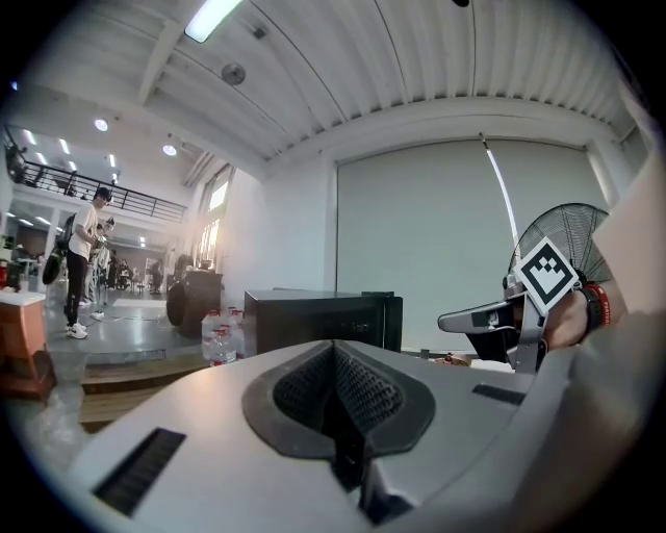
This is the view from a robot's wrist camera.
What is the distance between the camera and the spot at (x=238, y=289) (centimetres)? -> 241.0 centimetres
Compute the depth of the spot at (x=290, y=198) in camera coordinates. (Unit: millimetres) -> 2066 millimetres
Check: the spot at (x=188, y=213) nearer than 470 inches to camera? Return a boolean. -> true
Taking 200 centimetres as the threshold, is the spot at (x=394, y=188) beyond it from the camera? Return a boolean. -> false
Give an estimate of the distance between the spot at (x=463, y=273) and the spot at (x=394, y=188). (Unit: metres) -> 1.155 metres
